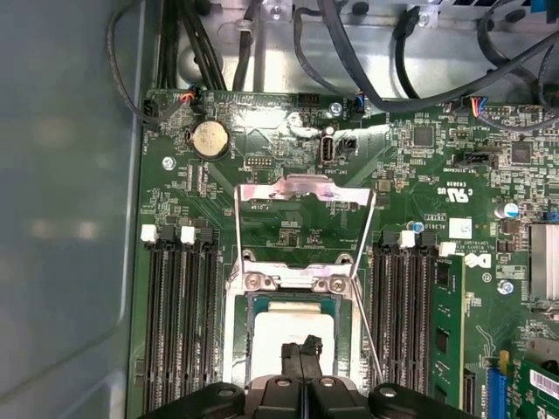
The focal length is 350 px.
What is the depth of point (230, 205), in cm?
19.8
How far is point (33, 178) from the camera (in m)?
0.114
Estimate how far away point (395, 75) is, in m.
0.217
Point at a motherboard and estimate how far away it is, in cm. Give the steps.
Position in the image: (266, 209)
Endpoints: (137, 254), (551, 255)
Span in pixels = √((551 − 137)² + (255 − 254)²) = 414 px
Real span ≈ 22.7 cm
Distance from the camera = focal length × real span ÷ span in pixels = 350 × 22.7 ÷ 414 = 19.2 cm
